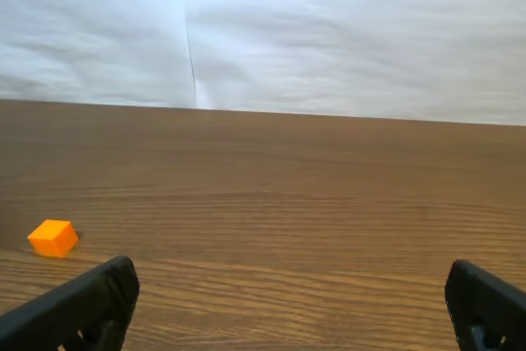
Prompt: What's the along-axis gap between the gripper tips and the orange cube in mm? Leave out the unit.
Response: 170

